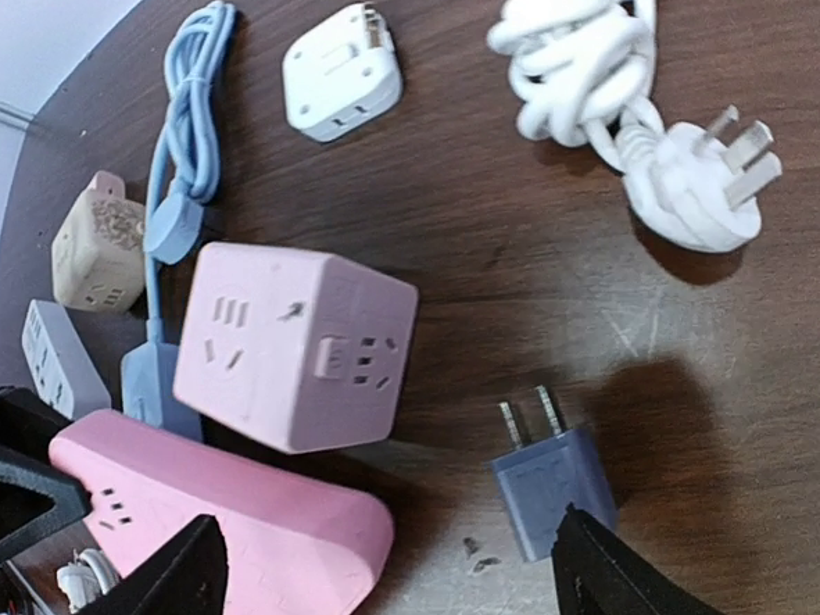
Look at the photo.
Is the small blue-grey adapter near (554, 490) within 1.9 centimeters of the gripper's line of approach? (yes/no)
no
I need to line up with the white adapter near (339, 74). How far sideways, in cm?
2.3 centimeters left
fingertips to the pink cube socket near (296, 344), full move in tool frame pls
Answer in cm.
2.6 centimeters left; 2.2 centimeters up; 4.9 centimeters forward
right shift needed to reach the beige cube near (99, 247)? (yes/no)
no
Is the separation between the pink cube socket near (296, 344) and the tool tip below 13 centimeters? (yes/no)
yes
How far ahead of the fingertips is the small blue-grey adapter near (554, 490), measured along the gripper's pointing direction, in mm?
approximately 21 millimeters
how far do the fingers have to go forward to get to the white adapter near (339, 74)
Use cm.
approximately 16.4 centimeters
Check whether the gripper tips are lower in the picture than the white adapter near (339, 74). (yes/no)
yes
